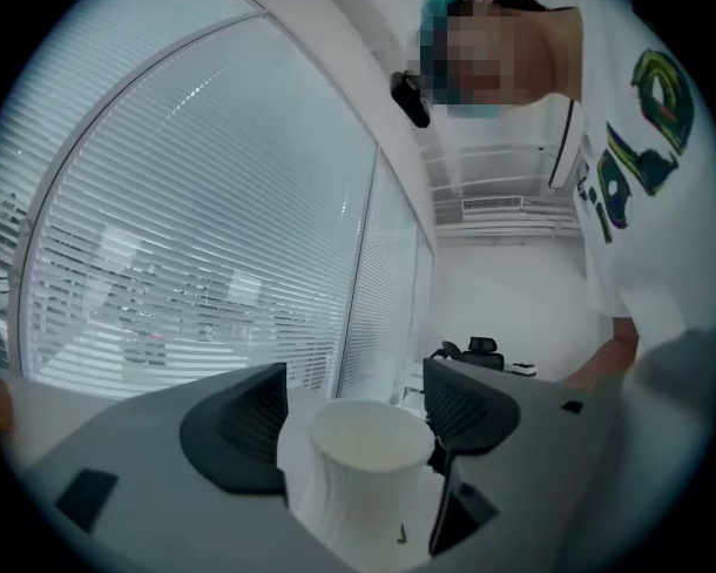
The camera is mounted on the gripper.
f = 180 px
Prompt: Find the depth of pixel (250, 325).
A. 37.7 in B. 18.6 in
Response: B. 18.6 in

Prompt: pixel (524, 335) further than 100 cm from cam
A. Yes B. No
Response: A. Yes

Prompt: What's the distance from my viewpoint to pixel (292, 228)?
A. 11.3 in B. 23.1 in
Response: B. 23.1 in

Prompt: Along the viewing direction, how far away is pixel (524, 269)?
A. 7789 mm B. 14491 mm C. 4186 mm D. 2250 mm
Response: D. 2250 mm

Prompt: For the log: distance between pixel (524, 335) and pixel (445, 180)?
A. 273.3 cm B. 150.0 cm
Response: A. 273.3 cm

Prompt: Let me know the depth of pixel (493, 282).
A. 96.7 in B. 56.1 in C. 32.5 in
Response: A. 96.7 in

